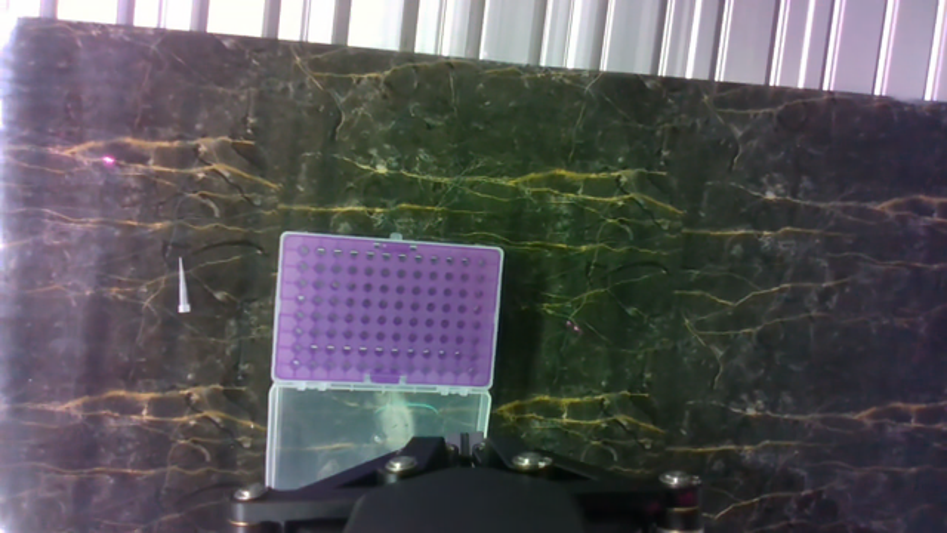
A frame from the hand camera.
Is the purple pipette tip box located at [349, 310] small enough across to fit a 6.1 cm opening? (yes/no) No
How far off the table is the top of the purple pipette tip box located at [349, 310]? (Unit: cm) Approximately 4.4 cm
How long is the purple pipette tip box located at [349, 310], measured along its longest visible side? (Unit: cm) Approximately 12.0 cm
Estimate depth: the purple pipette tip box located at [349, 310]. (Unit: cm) Approximately 36.4 cm
